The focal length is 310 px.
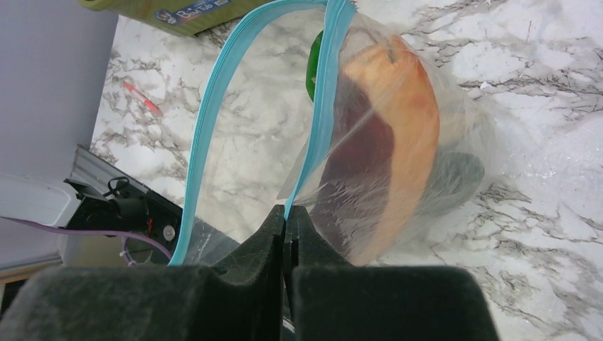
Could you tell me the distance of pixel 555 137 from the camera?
0.987ft

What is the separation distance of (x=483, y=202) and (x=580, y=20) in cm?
19.6

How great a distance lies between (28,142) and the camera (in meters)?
0.647

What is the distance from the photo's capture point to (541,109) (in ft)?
1.006

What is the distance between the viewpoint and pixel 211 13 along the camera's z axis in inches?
17.60

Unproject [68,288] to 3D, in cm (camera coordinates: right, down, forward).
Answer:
(-2.5, 1.2, 3.2)

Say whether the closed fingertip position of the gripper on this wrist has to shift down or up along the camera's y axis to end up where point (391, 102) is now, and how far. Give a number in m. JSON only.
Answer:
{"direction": "up", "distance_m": 0.057}

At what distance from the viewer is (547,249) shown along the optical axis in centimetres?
30.3

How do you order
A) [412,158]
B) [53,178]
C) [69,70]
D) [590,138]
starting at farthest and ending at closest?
1. [53,178]
2. [69,70]
3. [590,138]
4. [412,158]

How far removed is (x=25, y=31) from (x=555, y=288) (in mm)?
905

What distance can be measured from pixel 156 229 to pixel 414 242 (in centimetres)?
45.8

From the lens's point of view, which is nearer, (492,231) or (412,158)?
(412,158)

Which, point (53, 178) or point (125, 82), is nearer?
point (125, 82)

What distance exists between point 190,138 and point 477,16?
45.8 centimetres

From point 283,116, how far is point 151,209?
1.069 ft

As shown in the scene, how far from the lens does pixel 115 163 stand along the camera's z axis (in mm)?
656

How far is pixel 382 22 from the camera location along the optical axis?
38.7cm

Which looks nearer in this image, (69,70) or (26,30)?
(26,30)

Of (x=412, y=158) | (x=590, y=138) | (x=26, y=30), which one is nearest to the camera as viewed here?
(x=412, y=158)

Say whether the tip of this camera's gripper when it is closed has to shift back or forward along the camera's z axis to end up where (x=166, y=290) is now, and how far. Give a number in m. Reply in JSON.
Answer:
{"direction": "back", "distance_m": 0.117}

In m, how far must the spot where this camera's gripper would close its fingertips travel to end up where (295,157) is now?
0.293

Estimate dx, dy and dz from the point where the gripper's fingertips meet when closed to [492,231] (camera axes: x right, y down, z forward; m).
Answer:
(0.208, 0.045, 0.176)

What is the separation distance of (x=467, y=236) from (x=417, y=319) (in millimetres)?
354

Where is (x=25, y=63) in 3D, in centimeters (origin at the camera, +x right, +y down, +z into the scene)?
(-54.0, -21.3, 59.3)

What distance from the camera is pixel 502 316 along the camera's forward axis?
0.319 m

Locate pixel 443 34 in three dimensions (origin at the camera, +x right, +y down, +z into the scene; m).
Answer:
(0.161, -0.159, 0.351)

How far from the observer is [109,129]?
2.189ft
